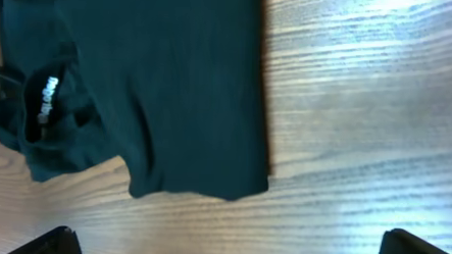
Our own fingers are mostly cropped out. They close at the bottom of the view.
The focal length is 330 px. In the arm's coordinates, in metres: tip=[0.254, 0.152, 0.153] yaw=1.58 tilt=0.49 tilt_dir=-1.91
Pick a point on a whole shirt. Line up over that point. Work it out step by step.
Whole shirt: pixel (169, 74)
Going straight down, the gripper lands at: (332, 119)
Error right in the image: about -0.132 m
Error up in the image: about 0.025 m
Image right, in the arm's axes = (cos(yaw), sin(yaw)) = (cos(1.58), sin(1.58)) = (-0.009, 1.000)
Image up, in the arm's axes = (-sin(yaw), cos(yaw)) = (-1.000, -0.009)
Move = error right * image right + error up * image up = -0.132 * (-0.009, 1.000) + 0.025 * (-1.000, -0.009) = (-0.024, -0.132) m
New position = tip + move = (0.254, 0.152) + (-0.024, -0.132) = (0.230, 0.020) m
Distance to move = sqrt((-0.024)^2 + (-0.132)^2) = 0.134 m
Lined up before the move (within 0.02 m)? 0.134 >= 0.02, so no
